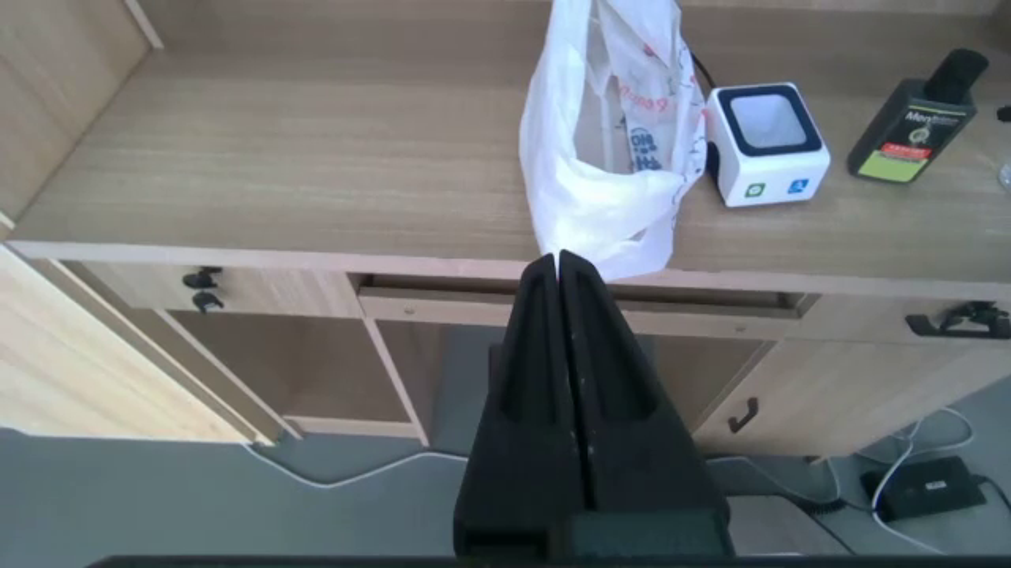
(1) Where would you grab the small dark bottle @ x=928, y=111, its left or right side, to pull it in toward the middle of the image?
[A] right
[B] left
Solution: B
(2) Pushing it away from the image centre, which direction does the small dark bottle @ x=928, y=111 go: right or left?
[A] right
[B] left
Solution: A
